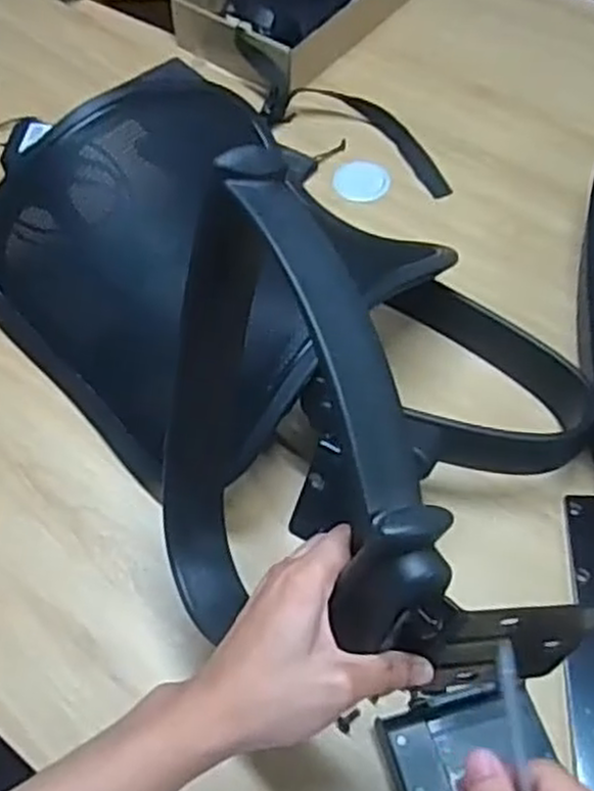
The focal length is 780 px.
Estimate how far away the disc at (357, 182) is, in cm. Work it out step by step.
Edges: (332, 182), (391, 182)
Actual size ≈ 7.1 cm
Size in pixels = 391 − 332 = 59 px
Depth = focal length × actual size / size in pixels = 780 × 7.1 / 59 = 93.9 cm
